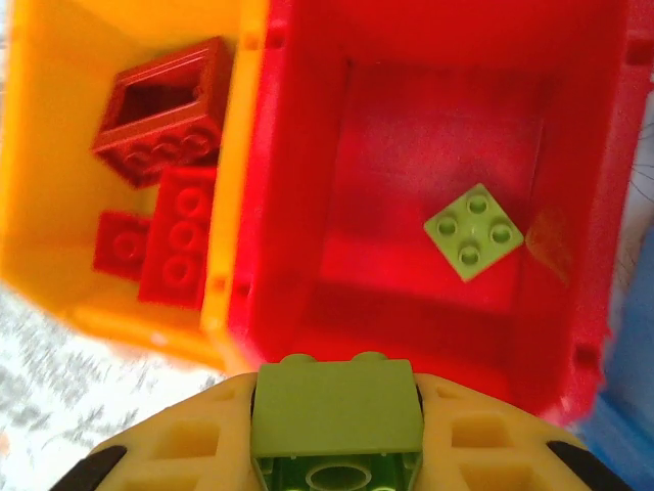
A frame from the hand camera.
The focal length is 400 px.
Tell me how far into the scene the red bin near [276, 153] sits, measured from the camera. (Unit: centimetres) approximately 14.3 centimetres
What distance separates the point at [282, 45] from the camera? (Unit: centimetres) approximately 13.8 centimetres
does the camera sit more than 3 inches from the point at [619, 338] yes
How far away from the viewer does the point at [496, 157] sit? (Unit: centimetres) approximately 19.1 centimetres
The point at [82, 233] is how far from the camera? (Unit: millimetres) approximately 207 millimetres
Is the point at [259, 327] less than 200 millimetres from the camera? yes
